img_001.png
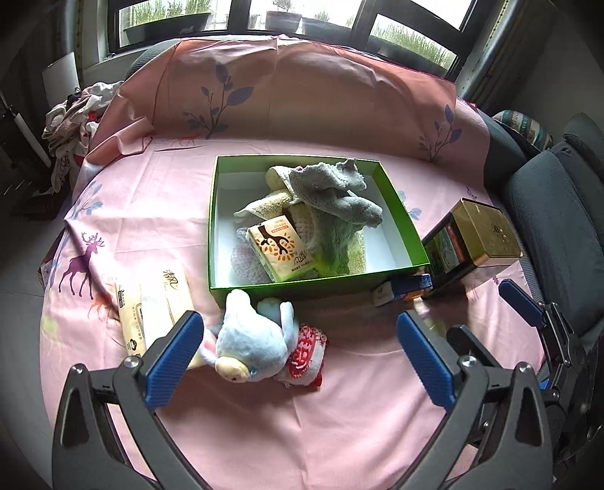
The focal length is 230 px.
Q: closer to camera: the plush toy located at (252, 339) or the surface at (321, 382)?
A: The plush toy located at (252, 339)
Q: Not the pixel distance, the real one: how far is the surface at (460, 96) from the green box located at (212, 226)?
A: 1.385 m
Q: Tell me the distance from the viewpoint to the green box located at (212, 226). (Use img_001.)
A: 0.251 m
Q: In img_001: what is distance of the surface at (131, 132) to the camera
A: 0.343 m
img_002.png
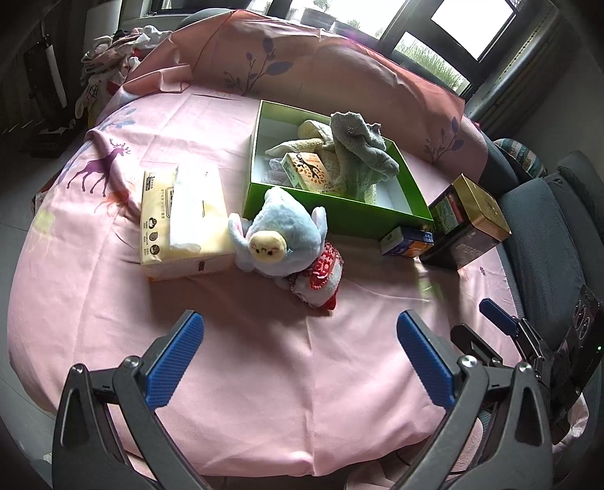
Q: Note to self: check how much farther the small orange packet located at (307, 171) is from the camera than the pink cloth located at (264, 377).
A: 0.083 m
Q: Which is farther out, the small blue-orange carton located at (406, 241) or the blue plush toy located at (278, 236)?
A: The small blue-orange carton
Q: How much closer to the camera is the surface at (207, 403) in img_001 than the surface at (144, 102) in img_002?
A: 0.116 m
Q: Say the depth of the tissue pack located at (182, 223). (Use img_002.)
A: 0.180 m
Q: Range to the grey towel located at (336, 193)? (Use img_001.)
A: 0.252 m
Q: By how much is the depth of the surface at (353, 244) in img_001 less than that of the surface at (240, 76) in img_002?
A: 0.135 m
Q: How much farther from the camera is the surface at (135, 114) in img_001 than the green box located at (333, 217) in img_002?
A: 0.064 m
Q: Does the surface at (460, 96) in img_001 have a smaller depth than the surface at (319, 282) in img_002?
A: No
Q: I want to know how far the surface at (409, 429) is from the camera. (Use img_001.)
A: 0.209 m
